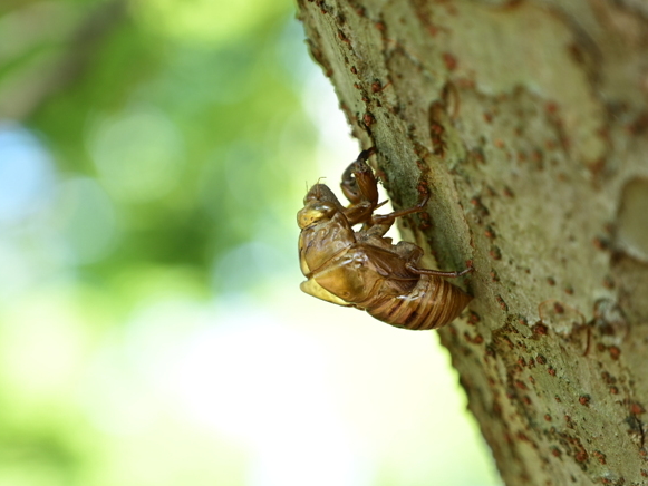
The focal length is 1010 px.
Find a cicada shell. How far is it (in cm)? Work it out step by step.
Position in the image: (371, 256)
Opposite edges: (307, 197), (444, 324)
Apparent size = √((444 - 307)² + (324 - 197)²) = 187 px
Physical size ≈ 2.7 cm
Depth = focal length × physical size / apparent size = 1010 × 2.7 / 187 = 14.6 cm
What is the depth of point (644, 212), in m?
0.093
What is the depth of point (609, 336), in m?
0.101
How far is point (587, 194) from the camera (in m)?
0.094
